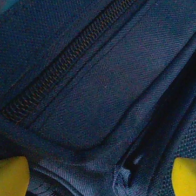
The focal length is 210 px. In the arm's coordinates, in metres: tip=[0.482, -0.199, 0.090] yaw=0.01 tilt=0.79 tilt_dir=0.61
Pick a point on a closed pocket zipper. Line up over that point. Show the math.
Closed pocket zipper: pixel (75, 53)
Where the gripper would land: (82, 159)
Error right in the picture ≈ -0.003 m
Error up in the picture ≈ 0.051 m
Picture right, in the arm's axes = (cos(yaw), sin(yaw)) = (cos(0.01), sin(0.01)) = (1.000, 0.010)
Picture up, in the arm's axes = (-sin(yaw), cos(yaw)) = (-0.010, 1.000)
Move = error right × picture right + error up × picture up = -0.003 × (1.000, 0.010) + 0.051 × (-0.010, 1.000) = (-0.004, 0.051) m
Goal = tip + move = (0.482, -0.199) + (-0.004, 0.051) = (0.478, -0.148) m
Distance to move = √((-0.004)² + 0.051²) = 0.051 m
Lined up to begin with (within 0.02 m)? 0.051 ≥ 0.02, so no
